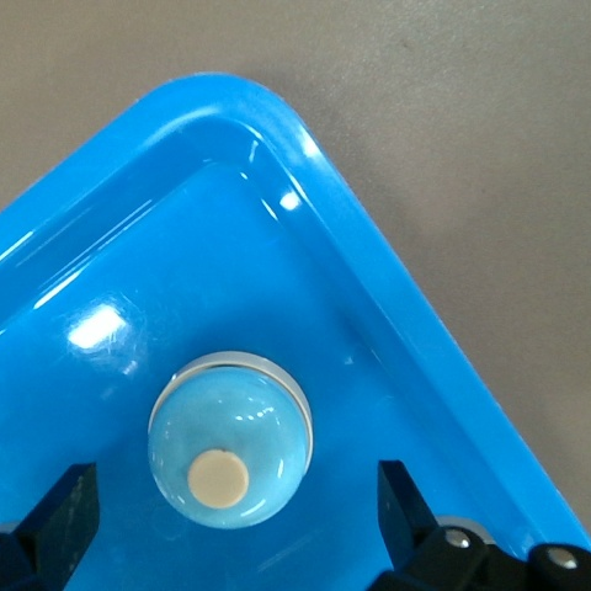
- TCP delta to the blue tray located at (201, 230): 0.6 inches left, 3.2 inches up and 1.2 inches forward
